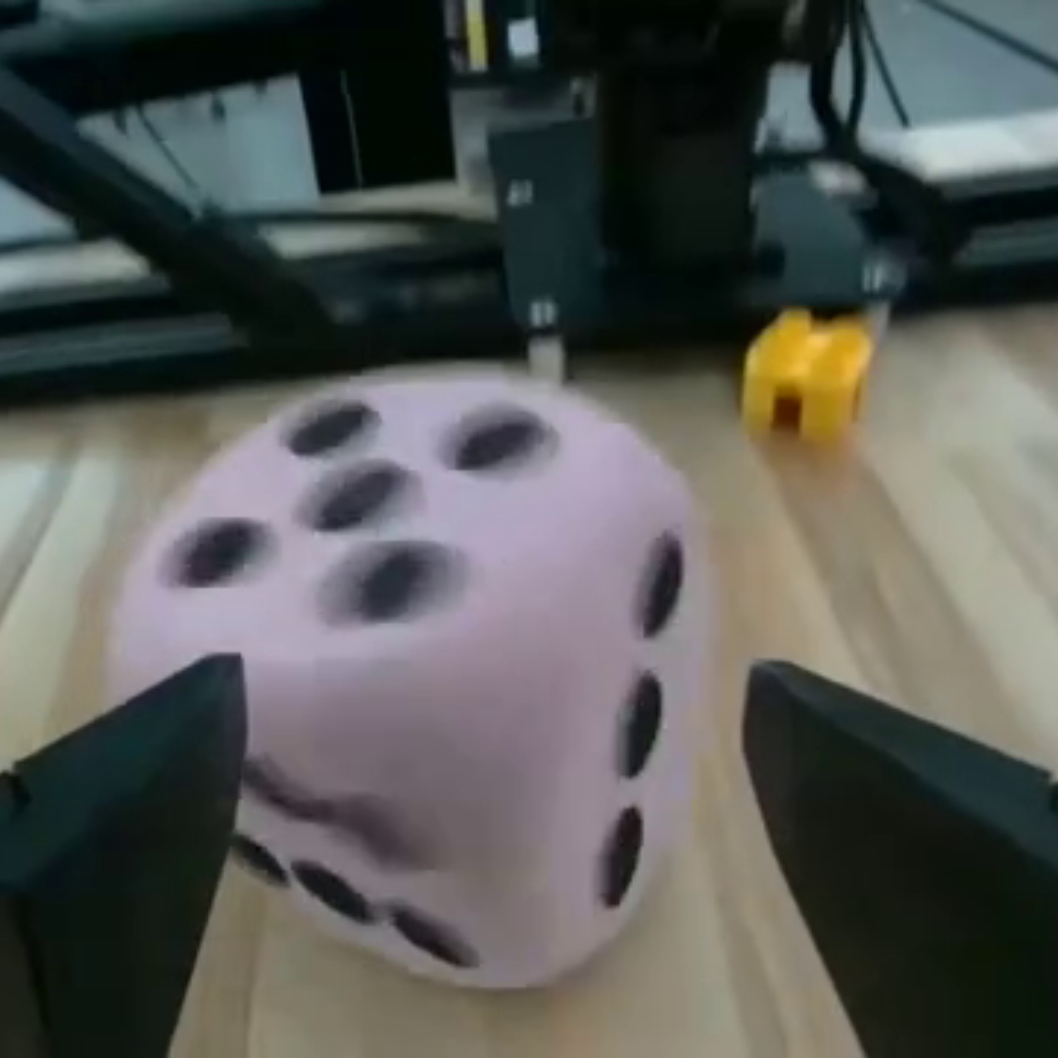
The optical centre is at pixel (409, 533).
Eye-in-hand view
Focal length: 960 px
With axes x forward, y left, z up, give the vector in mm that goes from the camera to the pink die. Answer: 128, -2, -1
